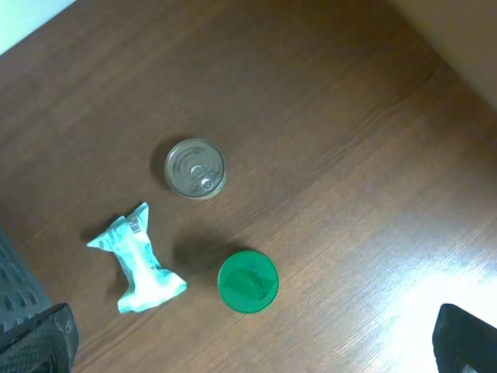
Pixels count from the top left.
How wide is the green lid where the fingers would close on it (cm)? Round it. 6 centimetres
